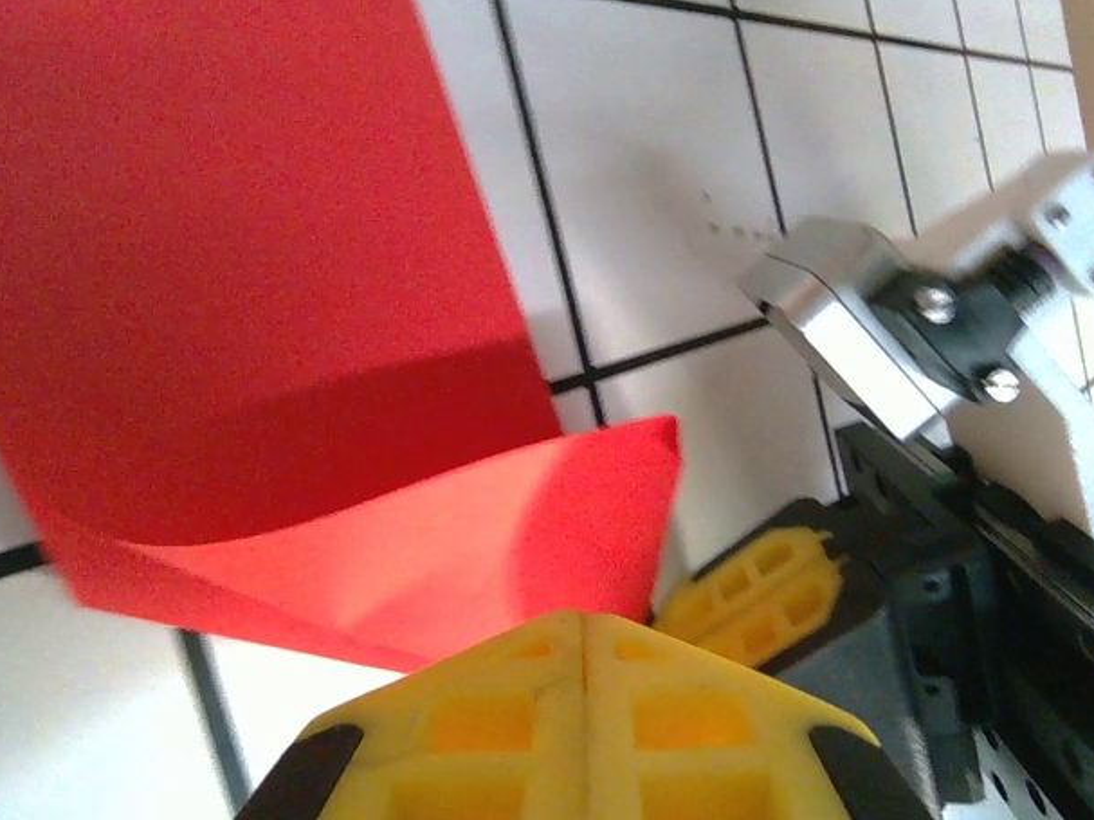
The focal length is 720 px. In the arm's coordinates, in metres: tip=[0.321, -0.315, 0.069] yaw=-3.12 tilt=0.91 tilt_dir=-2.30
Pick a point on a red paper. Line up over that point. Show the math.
Red paper: pixel (256, 323)
Spot straight below the gripper: (400, 609)
Gap right in the image ≈ -0.026 m
Gap up in the image ≈ 0.052 m
Image right, in the arm's axes = (cos(yaw), sin(yaw)) = (cos(-3.12), sin(-3.12)) = (-1.000, -0.022)
Image up, in the arm's axes = (-sin(yaw), cos(yaw)) = (0.022, -1.000)
Move = gap right × image right + gap up × image up = -0.026 × (-1.000, -0.022) + 0.052 × (0.022, -1.000) = (0.027, -0.051) m
New position = tip + move = (0.321, -0.315) + (0.027, -0.051) = (0.348, -0.366) m
Length of the move = √(0.027² + (-0.051)²) = 0.058 m
Lined up before moving (within 0.02 m)? 0.058 ≥ 0.02, so no
